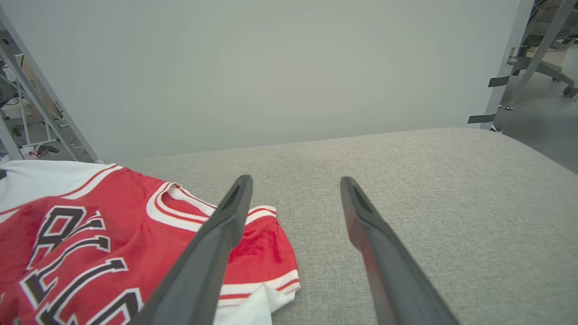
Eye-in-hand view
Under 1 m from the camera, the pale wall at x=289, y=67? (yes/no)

Yes.

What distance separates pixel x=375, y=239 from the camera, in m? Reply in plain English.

From the lens, pixel x=375, y=239 is about 0.072 m away.

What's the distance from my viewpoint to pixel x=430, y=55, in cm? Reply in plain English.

Pixel x=430, y=55 has a depth from the camera of 48.2 cm.

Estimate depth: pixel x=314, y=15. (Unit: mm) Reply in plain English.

From where the picture was taken, pixel x=314, y=15 is about 459 mm away.

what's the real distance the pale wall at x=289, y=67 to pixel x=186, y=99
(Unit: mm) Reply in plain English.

The direct distance between the pale wall at x=289, y=67 and pixel x=186, y=99 works out to 289 mm.

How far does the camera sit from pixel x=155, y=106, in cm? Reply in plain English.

The distance from the camera to pixel x=155, y=106 is 61.1 cm.

